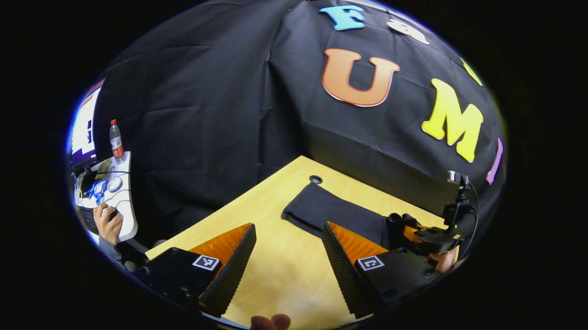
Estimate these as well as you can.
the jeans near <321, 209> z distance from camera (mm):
414
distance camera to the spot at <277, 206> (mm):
401
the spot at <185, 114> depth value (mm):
455
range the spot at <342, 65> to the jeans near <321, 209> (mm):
646
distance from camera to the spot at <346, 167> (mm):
646
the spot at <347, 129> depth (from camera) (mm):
571
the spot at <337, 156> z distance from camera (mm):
648
